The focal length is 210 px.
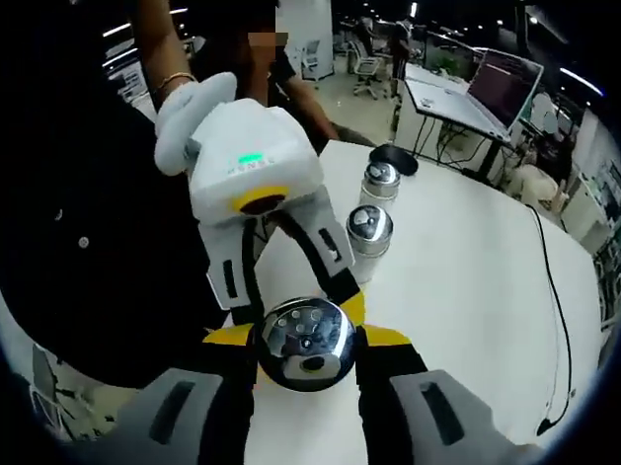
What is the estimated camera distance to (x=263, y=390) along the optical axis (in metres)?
0.167

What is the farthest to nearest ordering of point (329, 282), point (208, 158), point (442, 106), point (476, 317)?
point (442, 106), point (476, 317), point (329, 282), point (208, 158)

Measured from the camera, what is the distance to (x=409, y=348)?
7.5 centimetres

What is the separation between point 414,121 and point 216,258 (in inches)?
81.33

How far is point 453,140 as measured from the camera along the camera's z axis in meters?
1.789

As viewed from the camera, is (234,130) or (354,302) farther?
(354,302)

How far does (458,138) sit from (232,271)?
261.1 cm

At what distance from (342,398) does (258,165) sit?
0.724ft

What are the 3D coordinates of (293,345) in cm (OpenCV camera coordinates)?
(-0.9, 6.1, 10.1)

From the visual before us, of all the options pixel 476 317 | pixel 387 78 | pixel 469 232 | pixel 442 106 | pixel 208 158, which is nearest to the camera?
pixel 208 158

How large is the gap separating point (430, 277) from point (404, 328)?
0.264 ft

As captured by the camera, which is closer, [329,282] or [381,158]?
[329,282]

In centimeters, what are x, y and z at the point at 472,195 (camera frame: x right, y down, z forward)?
(34.1, -7.7, 33.4)

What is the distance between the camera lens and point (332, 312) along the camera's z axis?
0.370 ft

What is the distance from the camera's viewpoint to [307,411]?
0.153 metres

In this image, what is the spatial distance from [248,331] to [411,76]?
6.716 feet

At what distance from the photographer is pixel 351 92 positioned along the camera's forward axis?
3077 mm

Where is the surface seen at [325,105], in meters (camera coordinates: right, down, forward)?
(0.225, -1.872, 2.638)

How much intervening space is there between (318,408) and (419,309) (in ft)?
0.531

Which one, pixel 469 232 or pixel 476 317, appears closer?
pixel 476 317

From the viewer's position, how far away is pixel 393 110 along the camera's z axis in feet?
8.409

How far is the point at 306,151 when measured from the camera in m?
0.079

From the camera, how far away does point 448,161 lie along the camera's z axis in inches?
64.40
